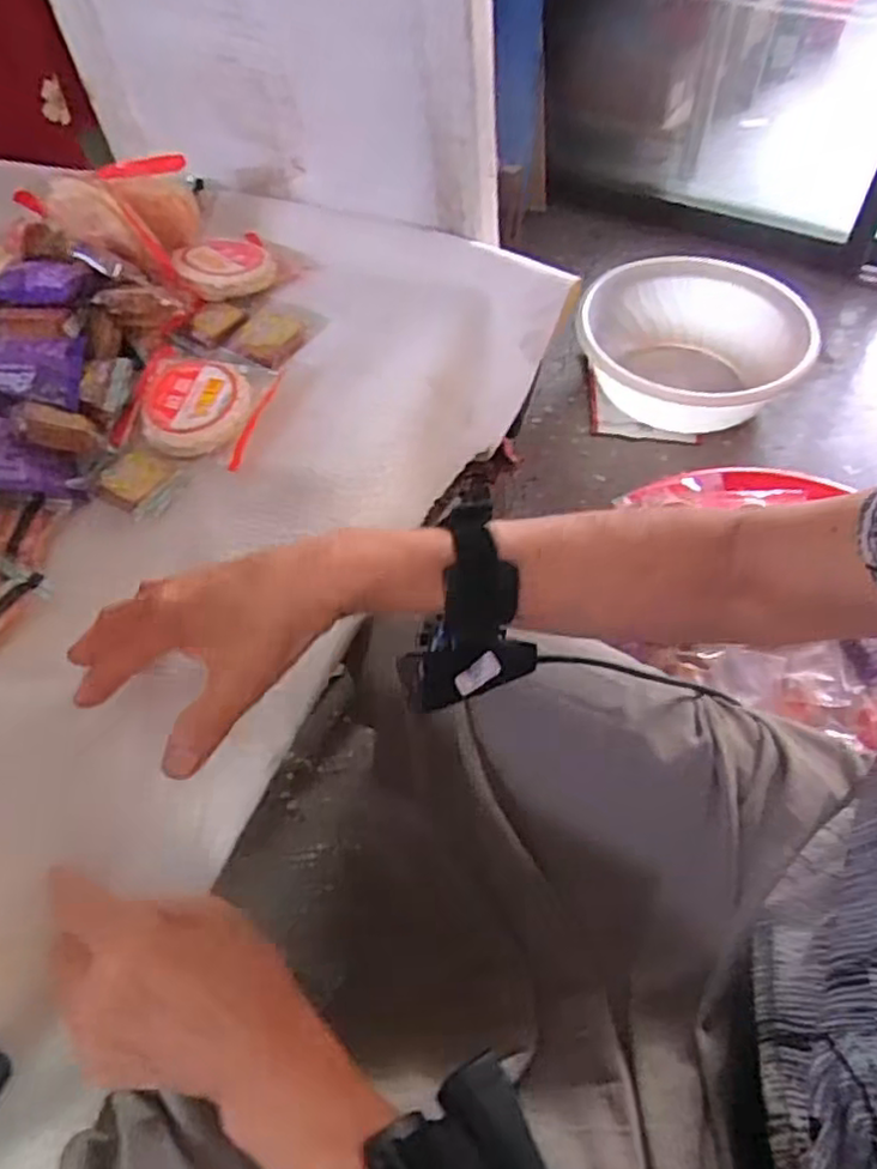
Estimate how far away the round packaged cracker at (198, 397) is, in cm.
57.1
